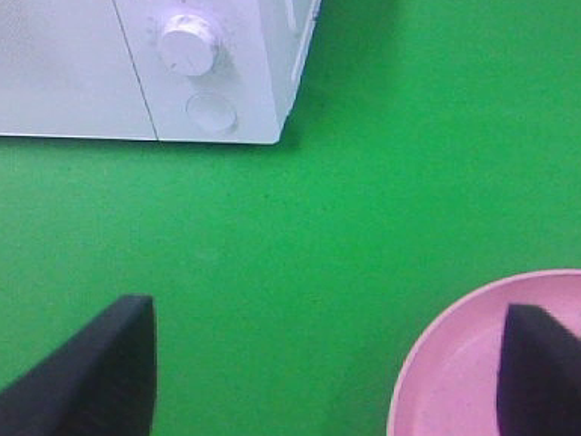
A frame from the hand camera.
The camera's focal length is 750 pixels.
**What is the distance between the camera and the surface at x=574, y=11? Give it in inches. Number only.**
23.8

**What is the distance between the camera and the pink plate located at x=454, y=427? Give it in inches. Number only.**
15.5

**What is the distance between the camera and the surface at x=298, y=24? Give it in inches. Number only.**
21.8

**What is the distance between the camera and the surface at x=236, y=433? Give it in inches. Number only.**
16.8

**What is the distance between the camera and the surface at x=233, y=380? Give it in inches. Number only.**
17.6

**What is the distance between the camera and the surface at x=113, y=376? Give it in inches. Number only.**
4.2

